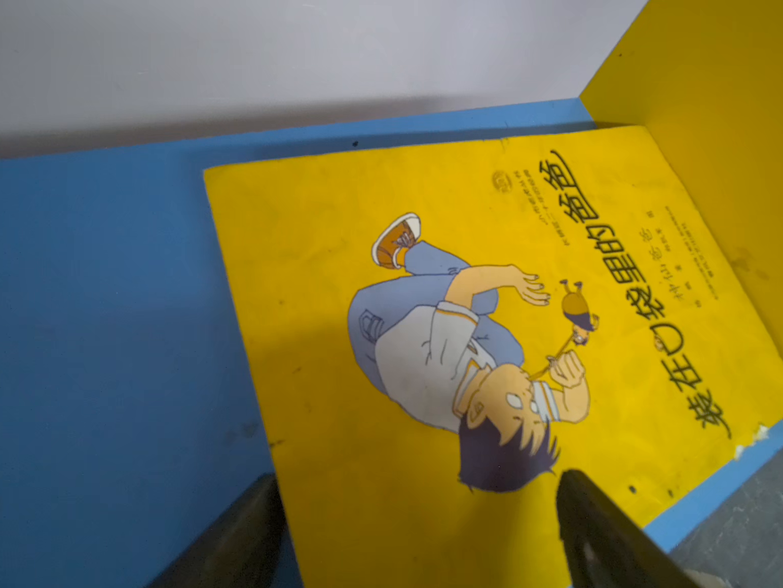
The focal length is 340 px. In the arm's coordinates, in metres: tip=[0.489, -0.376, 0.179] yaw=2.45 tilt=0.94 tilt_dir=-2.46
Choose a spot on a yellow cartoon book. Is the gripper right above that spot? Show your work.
Yellow cartoon book: at (500, 324)
Going straight down, the gripper lands at: (409, 498)
Error right in the picture: about 0.029 m
Error up in the picture: about 0.048 m
Picture right, in the arm's axes = (cos(yaw), sin(yaw)) = (cos(2.45), sin(2.45)) = (-0.770, 0.638)
Picture up, in the arm's axes = (-sin(yaw), cos(yaw)) = (-0.638, -0.770)
Move = error right * picture right + error up * picture up = 0.029 * (-0.770, 0.638) + 0.048 * (-0.638, -0.770) = (-0.053, -0.018) m
Target = tip + move = (0.489, -0.376) + (-0.053, -0.018) = (0.436, -0.394) m
Length of the move = sqrt((-0.053)^2 + (-0.018)^2) = 0.056 m
Lined up (within 0.02 m)? 0.056 >= 0.02, so no
